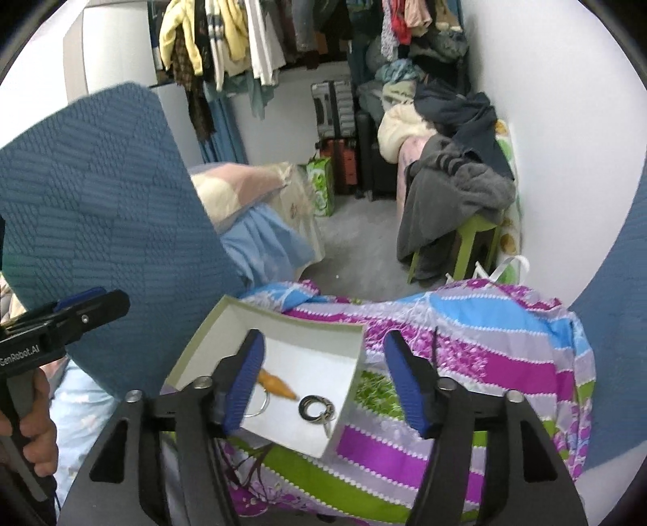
More than 200 mm between the camera and the orange gourd pendant at x=277, y=383?
A. No
B. Yes
B
What is the depth value of the quilt at x=485, y=343?
A. 352 mm
B. 724 mm
A
What's the camera's distance to the small metal charm at x=312, y=406?
A. 109 mm
B. 339 mm
C. 62 mm
D. 192 mm
B
Say which is nearer to the lens: the point at x=411, y=437 or the point at x=338, y=172.
A. the point at x=338, y=172
B. the point at x=411, y=437
B
What is the depth value of the point at x=481, y=336?
A. 125 mm
B. 179 mm
C. 256 mm
D. 366 mm
D
Can you tell me which is farther away, the point at x=449, y=203 or the point at x=525, y=370?
A. the point at x=449, y=203
B. the point at x=525, y=370
A
Estimate how far from the lens the point at x=196, y=457 is.
A. 44 mm
B. 64 mm
A
